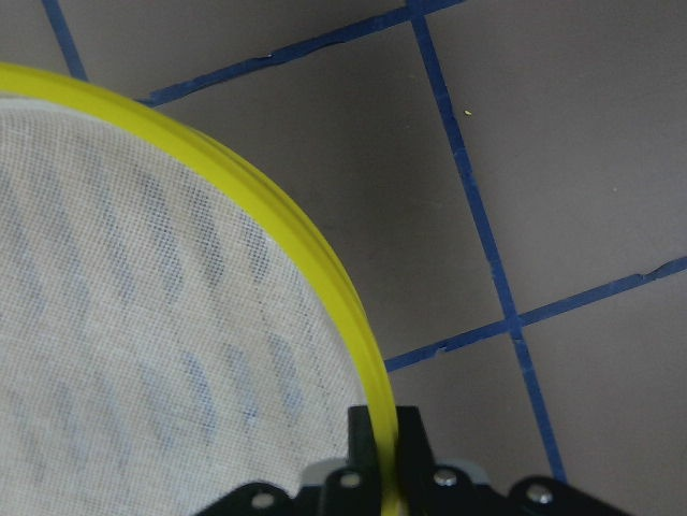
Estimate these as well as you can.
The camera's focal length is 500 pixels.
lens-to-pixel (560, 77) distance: 35.9 cm
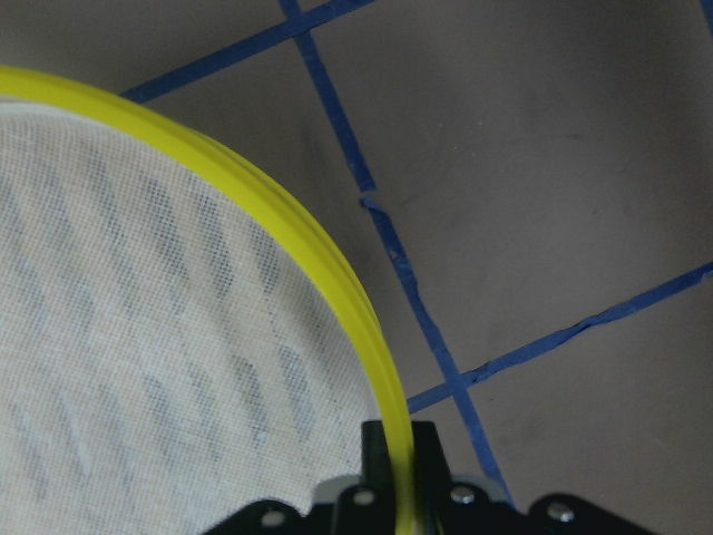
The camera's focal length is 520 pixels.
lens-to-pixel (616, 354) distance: 33.7 cm
